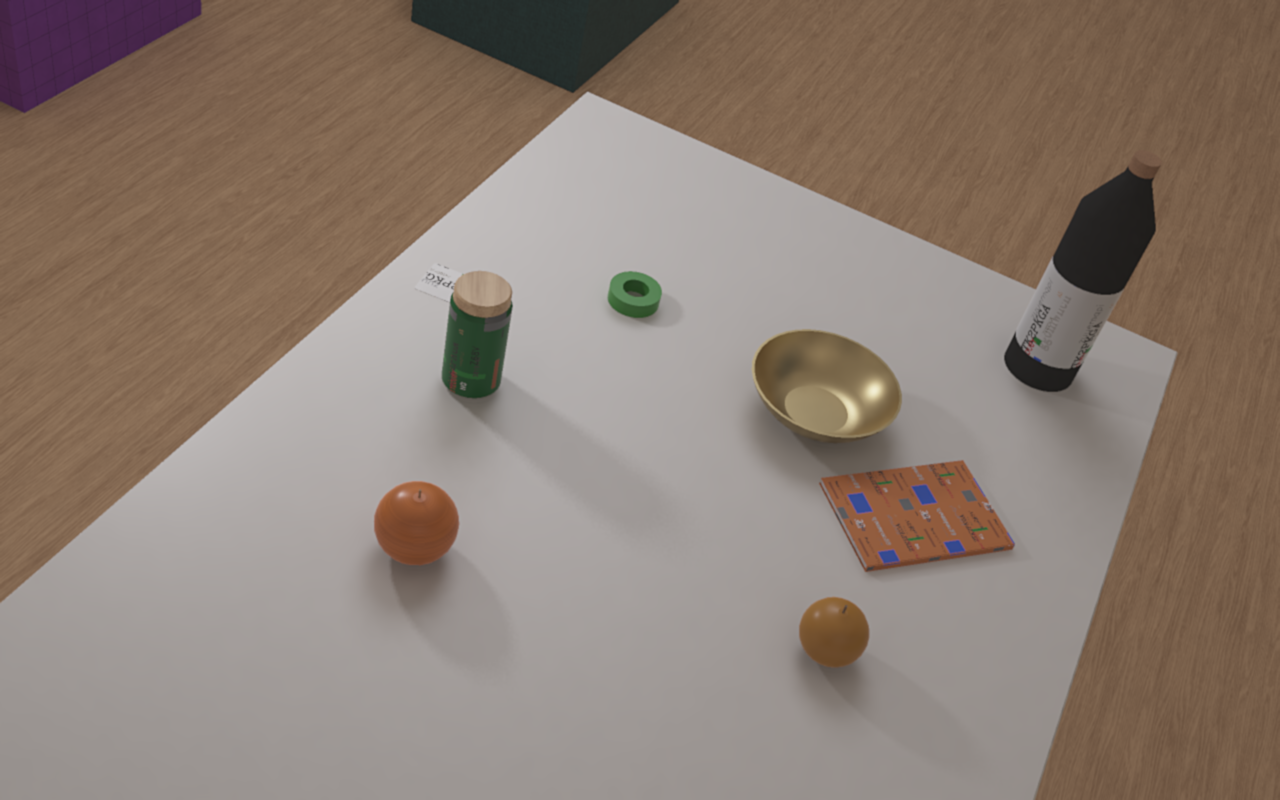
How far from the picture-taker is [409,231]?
3076 millimetres

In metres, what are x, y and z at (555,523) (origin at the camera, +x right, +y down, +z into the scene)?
(-0.084, 0.123, 1.382)

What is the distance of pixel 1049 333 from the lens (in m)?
1.617

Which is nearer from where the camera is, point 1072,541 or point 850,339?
point 1072,541

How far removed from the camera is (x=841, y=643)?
50.27 inches

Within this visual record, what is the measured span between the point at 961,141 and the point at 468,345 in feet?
8.750

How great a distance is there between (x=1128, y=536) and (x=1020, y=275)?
2.703ft

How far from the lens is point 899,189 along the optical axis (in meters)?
3.560

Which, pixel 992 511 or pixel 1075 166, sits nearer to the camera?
pixel 992 511

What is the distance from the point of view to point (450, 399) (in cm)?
147.8

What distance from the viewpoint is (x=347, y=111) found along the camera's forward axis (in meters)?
3.358

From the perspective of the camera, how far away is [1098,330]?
1.615 m

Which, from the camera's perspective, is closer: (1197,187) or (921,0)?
(1197,187)

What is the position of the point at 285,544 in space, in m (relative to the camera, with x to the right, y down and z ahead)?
(-0.333, 0.136, 1.303)

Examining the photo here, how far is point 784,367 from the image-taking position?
5.214 ft

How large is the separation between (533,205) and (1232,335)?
2.264 m

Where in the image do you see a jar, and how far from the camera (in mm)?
[477,334], 1413 mm

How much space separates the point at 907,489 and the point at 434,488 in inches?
20.51

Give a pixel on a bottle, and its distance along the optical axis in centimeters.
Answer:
(1085,278), 155.5 centimeters
